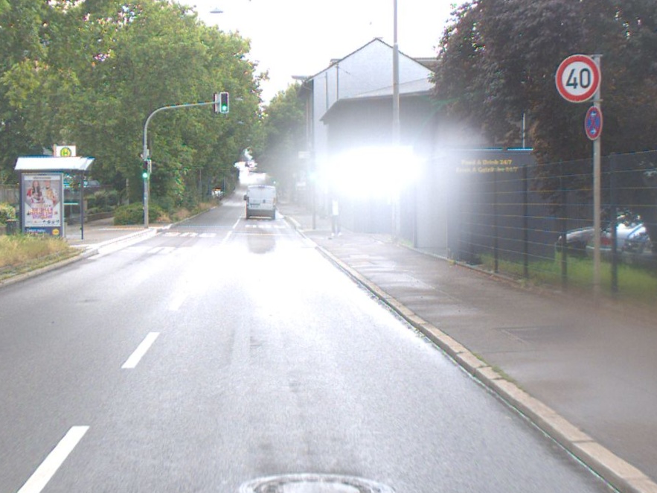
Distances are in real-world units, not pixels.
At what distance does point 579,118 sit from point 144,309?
710cm

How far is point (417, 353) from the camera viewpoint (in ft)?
40.9

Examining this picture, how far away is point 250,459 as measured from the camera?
24.0 ft

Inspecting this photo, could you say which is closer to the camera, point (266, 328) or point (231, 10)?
point (266, 328)

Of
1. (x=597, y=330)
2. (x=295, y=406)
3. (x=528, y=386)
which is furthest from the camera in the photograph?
(x=597, y=330)

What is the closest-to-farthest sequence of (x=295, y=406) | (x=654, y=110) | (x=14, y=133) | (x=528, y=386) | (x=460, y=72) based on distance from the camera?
(x=295, y=406)
(x=528, y=386)
(x=654, y=110)
(x=460, y=72)
(x=14, y=133)

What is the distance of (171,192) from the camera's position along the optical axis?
236 ft

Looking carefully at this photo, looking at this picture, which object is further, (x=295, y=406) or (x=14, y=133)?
(x=14, y=133)

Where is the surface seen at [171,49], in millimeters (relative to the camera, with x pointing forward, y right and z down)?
(63414, -8349, -9994)

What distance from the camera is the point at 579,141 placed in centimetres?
1885

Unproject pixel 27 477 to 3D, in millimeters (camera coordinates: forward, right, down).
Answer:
(6692, -1682, 1228)

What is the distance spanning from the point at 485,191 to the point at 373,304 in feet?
21.5

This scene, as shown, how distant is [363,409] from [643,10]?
897 centimetres

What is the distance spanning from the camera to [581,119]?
18.4 meters

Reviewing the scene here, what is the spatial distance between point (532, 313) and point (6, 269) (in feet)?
39.6

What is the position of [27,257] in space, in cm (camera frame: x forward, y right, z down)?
(2634, -666, 24)

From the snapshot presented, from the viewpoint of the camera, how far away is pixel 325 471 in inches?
277

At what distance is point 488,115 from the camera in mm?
22614

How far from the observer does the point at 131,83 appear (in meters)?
69.0

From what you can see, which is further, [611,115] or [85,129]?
[85,129]

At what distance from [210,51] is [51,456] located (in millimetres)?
66383

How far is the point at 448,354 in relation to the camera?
41.6ft

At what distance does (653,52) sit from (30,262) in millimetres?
14505
